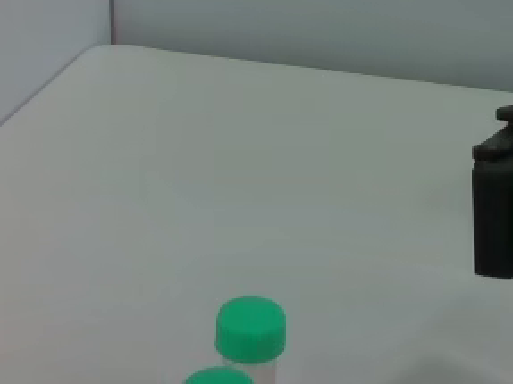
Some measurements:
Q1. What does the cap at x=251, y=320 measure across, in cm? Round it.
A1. Roughly 2 cm.

